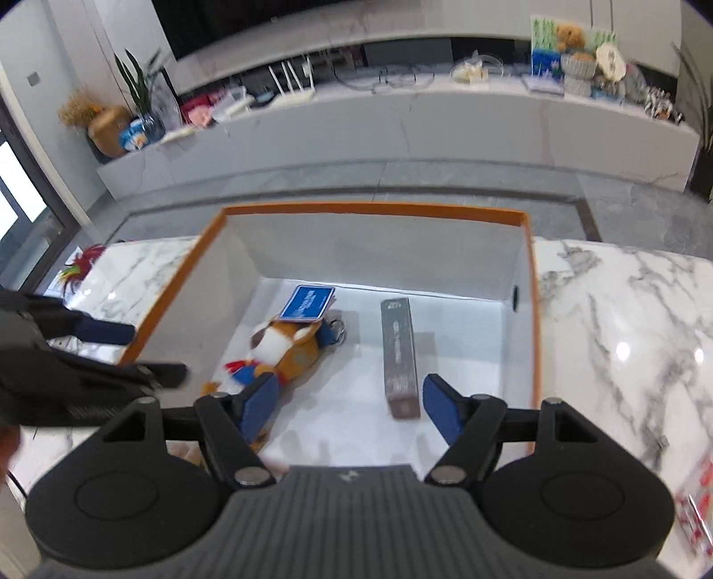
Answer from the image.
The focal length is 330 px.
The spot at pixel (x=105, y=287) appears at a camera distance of 20.1 in.
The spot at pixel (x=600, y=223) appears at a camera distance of 34.7 in.
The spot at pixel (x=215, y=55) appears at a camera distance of 49.5 in.
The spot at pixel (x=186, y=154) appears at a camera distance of 60.0 in.
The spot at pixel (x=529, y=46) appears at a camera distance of 37.2 in.
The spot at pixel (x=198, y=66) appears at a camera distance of 51.7 in.
